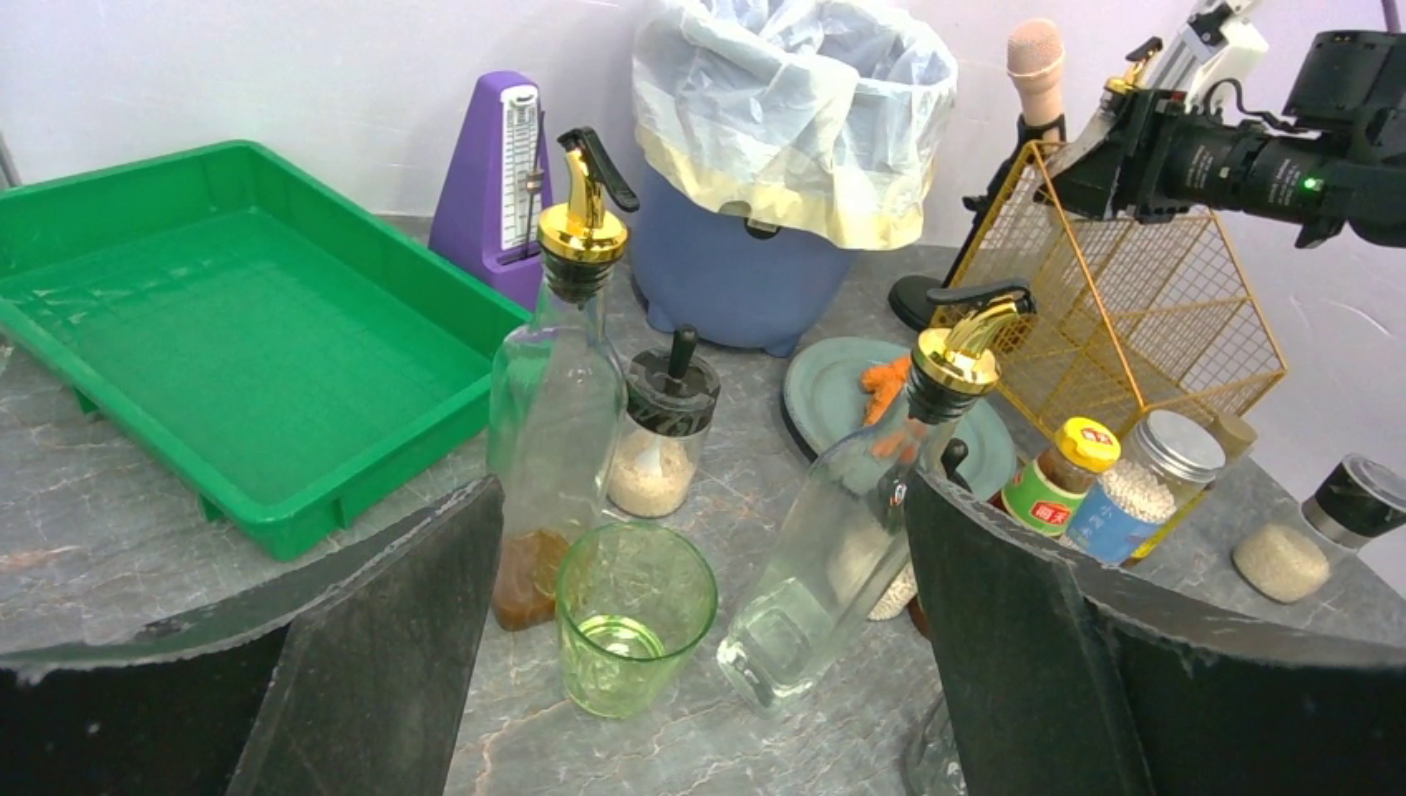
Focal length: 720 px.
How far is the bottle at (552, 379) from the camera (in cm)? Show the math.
Real size ≈ 5.9 cm
Edge pixels: (492, 375), (624, 384)
Size in the image = √((624 − 492)² + (384 − 375)²) = 132 px
Depth = focal length × real size / size in the image = 720 × 5.9 / 132 = 32.2 cm
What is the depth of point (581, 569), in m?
0.380
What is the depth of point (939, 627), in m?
0.128
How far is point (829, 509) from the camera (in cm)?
31.7
